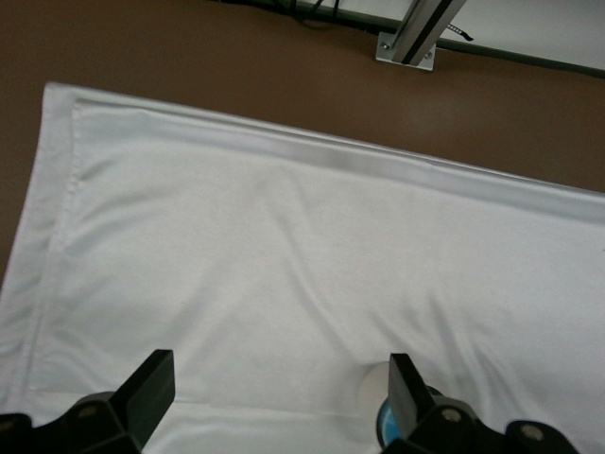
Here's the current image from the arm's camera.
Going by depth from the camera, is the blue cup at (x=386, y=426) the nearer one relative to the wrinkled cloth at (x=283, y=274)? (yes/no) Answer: yes
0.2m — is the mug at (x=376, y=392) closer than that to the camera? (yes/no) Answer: no
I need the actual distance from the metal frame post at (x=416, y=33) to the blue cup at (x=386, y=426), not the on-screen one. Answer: 0.433m
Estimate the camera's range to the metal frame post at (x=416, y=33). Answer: 0.428m
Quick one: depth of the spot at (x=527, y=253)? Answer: 0.487m
